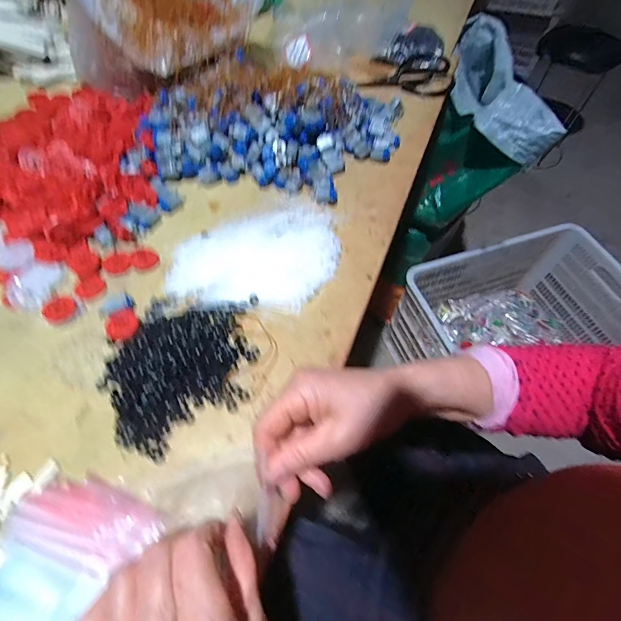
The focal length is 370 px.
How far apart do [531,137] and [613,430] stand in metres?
0.550

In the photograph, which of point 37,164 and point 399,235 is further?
point 399,235

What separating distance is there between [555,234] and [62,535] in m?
1.284

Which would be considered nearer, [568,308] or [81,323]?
[81,323]

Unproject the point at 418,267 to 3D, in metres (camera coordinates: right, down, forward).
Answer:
(0.281, -0.112, 0.948)

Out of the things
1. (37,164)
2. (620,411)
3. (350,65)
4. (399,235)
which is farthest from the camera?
(399,235)

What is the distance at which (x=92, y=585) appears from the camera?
0.874 feet

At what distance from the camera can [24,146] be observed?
0.489m

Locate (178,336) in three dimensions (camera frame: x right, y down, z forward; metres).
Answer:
(-0.134, 0.026, 0.371)

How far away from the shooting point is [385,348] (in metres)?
1.162

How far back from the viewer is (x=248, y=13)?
0.557 metres

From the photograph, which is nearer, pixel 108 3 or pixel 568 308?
pixel 108 3

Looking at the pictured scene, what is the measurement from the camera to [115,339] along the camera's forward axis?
375 mm

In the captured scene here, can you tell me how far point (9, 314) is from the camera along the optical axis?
0.388 metres

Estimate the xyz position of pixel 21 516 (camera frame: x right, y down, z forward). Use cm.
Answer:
(-22.8, 16.2, 28.8)

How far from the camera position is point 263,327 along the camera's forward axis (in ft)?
1.295

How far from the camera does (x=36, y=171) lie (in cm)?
47.4

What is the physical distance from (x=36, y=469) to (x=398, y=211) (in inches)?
18.51

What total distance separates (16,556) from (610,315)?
4.359 ft

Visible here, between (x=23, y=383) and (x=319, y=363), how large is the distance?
28.9 cm

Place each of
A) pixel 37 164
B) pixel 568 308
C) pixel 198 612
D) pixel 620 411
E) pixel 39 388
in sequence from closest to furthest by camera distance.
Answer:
pixel 198 612 → pixel 620 411 → pixel 39 388 → pixel 37 164 → pixel 568 308

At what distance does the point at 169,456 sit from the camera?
32.5 cm

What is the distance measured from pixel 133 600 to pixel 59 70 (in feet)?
2.611
